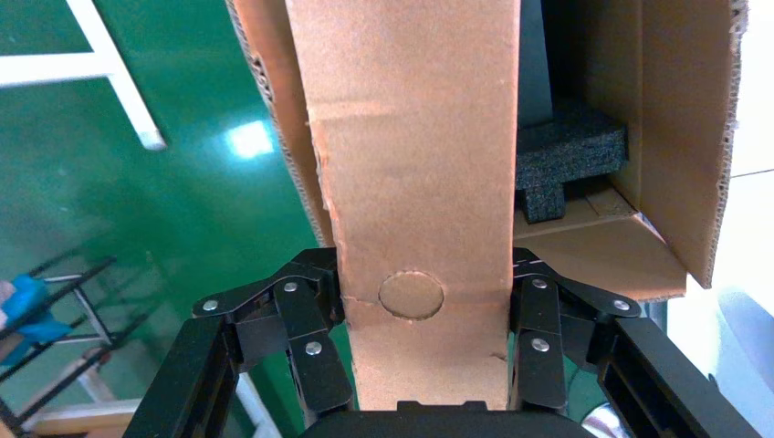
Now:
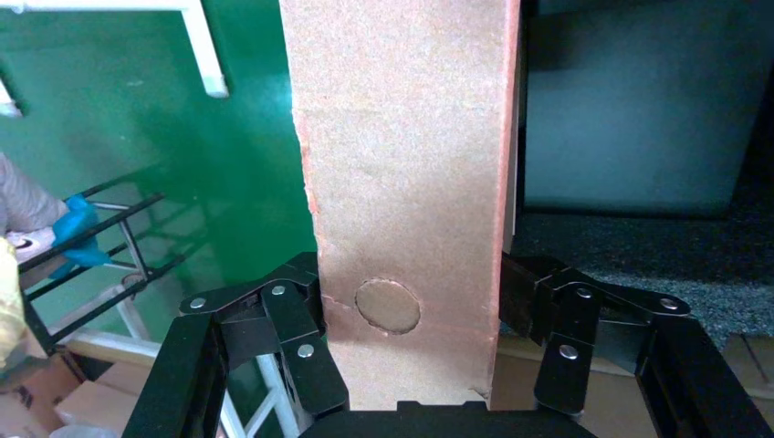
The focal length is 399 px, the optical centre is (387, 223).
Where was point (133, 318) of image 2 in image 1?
[100, 389]
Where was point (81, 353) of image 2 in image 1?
[51, 432]
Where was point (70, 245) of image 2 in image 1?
[25, 319]
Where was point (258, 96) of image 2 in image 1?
[196, 143]
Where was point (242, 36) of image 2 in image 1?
[169, 90]
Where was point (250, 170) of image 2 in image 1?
[198, 211]
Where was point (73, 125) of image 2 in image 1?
[8, 207]
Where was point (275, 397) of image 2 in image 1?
[264, 431]
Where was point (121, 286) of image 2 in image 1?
[83, 360]
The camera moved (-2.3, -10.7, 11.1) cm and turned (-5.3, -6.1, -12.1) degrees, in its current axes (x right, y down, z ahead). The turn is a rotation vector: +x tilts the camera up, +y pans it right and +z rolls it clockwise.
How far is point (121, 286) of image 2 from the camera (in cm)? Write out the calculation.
Same point in image 1: (83, 360)
Lens distortion: small
With the camera's turn undone = (83, 360) rotated by (5.3, 6.1, 12.1) degrees = (134, 256)
Disparity in y = 256 - 286 = -30 px
Pixels from centre = 256 - 223 = 33 px
Depth = (focal length * move down - pixels from centre * move ahead) / disparity = (399 * (-10.7) - 33 * 11.1) / (-30) = (-4269.3 - 366.3) / (-30) = -4635.6 / (-30) = 154.5 cm
